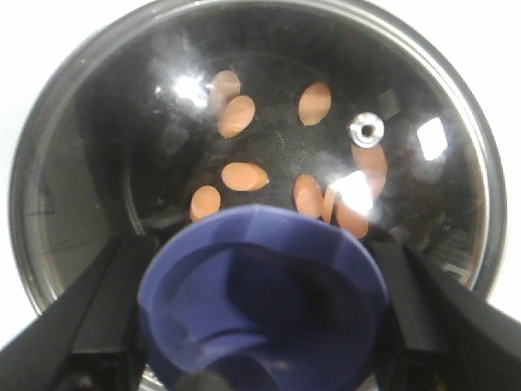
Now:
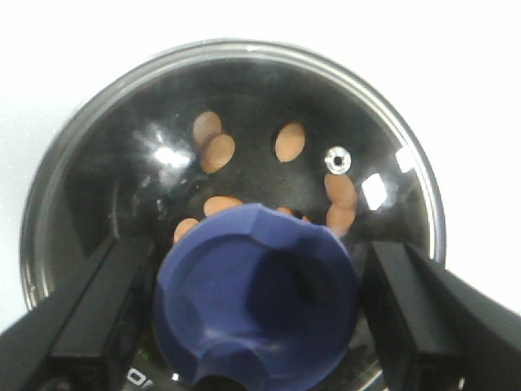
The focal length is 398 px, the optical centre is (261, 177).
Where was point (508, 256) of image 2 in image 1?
out of view
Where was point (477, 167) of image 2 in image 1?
out of view
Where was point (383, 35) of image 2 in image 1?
out of view
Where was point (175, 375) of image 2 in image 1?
hidden
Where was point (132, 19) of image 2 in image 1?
out of view
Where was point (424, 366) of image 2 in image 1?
on the gripper
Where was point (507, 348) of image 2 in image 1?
on the gripper
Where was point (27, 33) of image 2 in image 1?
out of view
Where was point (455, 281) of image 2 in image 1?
on the gripper
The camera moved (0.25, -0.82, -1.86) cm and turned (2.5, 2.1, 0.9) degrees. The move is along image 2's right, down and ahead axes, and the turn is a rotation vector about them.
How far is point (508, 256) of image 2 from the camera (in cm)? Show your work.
In image 1: out of view, so can't triangulate
Depth ≈ 27.7 cm
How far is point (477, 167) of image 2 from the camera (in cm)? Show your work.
In image 1: out of view, so can't triangulate
Depth ≈ 26.7 cm
